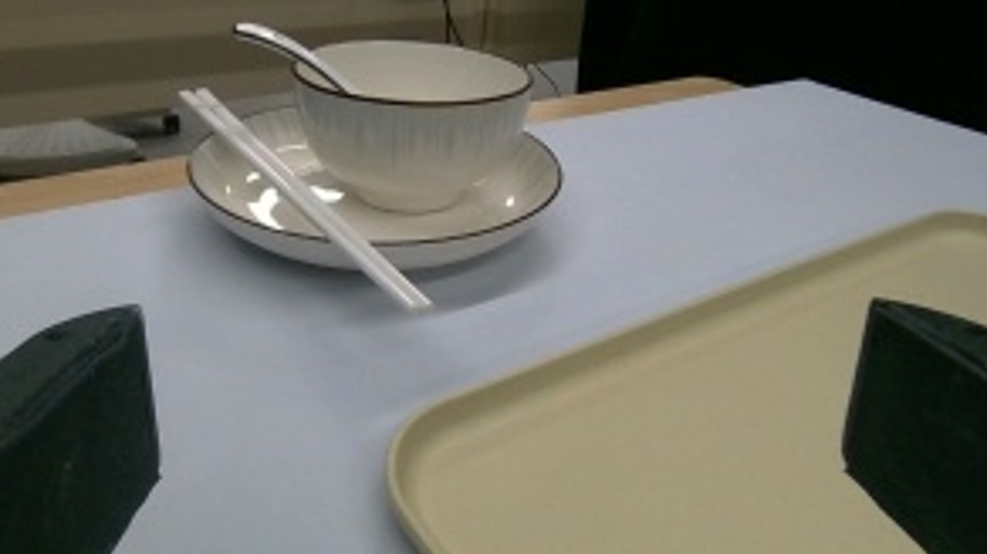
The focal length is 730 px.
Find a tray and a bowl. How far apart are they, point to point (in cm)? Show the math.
Tray: pixel (657, 545), depth ≈ 20.1 cm
Bowl: pixel (414, 136), depth ≈ 31.1 cm
Offset in the image plane ≈ 15.1 cm
Depth offset = 31.1 - 20.1 = 11.0 cm
Distance = √(offset in the image plane² + depth offset²) = √(15.1² + 11.0²) = 18.7 cm
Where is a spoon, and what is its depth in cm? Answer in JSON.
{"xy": [251, 32], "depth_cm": 33.8}
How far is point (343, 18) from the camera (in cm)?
146.3
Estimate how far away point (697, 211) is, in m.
0.40
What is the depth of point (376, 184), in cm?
33.2
